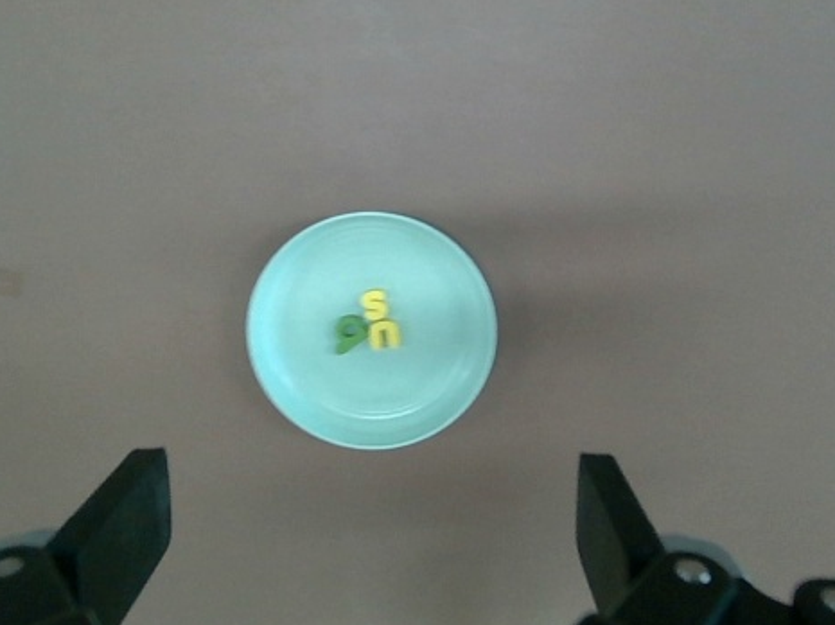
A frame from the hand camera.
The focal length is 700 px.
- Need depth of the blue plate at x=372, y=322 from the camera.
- 577 millimeters
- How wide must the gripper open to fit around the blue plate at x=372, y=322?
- 201 millimeters
